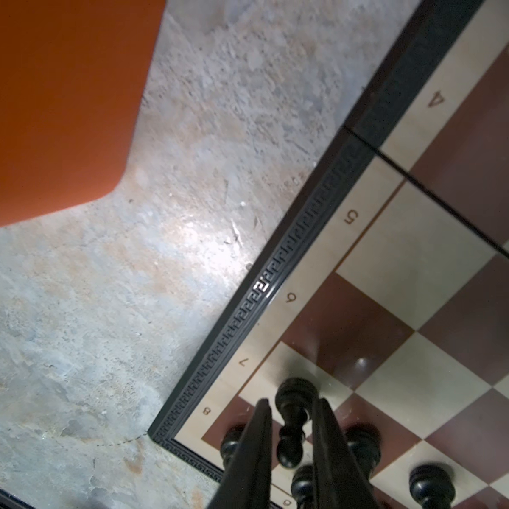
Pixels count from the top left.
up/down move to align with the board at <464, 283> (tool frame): Up by 1.7 inches
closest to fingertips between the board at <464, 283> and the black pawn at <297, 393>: The black pawn
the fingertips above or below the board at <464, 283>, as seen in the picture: Below
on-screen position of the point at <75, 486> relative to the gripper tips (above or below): Below
